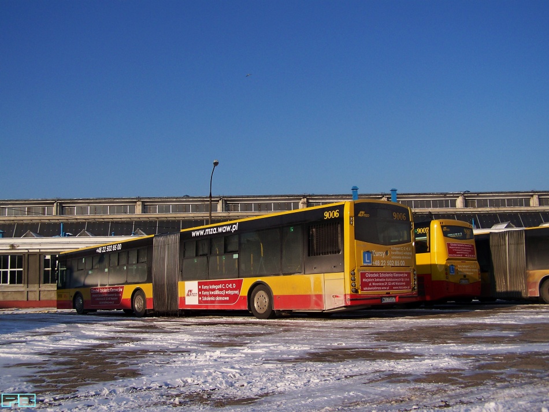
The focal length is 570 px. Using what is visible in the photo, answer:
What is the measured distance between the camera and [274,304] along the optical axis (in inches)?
649

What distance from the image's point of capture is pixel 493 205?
192 ft

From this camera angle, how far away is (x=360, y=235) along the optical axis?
590 inches

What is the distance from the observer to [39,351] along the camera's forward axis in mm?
9648

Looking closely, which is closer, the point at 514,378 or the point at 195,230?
the point at 514,378

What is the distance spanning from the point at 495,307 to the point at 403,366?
1463cm

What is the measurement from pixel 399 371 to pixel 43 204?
6037 centimetres

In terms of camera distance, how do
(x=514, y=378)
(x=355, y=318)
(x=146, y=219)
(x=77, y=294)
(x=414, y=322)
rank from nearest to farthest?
(x=514, y=378) → (x=414, y=322) → (x=355, y=318) → (x=77, y=294) → (x=146, y=219)

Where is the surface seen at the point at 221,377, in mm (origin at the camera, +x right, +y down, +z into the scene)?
(-596, 1927, 6469)

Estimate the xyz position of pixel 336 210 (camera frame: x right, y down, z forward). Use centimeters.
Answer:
(163, 12, 1520)

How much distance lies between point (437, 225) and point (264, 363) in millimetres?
15061

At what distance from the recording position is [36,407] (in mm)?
5242

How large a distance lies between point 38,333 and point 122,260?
10.5 m

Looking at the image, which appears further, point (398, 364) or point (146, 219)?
point (146, 219)

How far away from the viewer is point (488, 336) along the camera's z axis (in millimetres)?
9664

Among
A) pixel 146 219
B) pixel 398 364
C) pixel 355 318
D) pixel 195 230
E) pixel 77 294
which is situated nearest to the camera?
pixel 398 364

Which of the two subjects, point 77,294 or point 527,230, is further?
point 77,294

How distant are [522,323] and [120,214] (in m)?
50.8

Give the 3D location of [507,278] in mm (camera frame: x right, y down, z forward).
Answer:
(8981, 2789, 22172)

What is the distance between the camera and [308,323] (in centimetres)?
1420

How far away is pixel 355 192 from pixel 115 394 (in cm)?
4035

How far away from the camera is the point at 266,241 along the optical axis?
1698 cm

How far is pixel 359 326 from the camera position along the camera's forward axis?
12.7 metres
